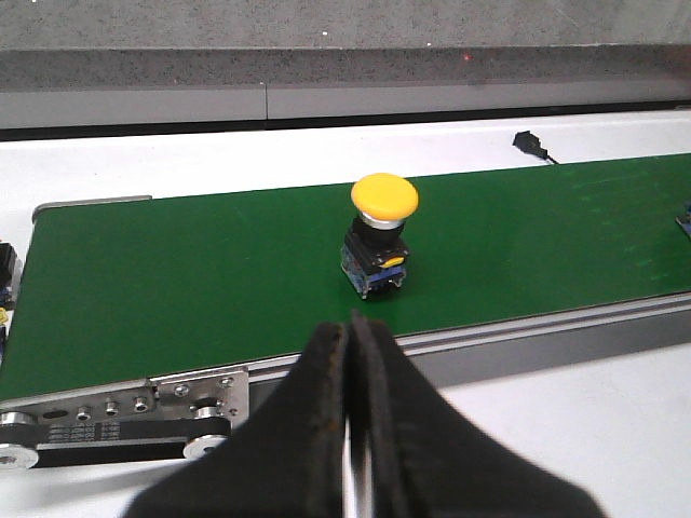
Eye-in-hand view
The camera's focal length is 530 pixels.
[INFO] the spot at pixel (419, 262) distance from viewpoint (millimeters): 365
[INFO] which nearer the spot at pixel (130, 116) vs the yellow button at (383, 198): yellow button at (383, 198)
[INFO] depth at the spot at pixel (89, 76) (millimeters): 501
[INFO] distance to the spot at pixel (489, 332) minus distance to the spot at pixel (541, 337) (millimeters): -59
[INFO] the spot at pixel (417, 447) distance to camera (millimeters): 69
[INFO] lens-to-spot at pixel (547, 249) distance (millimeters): 385
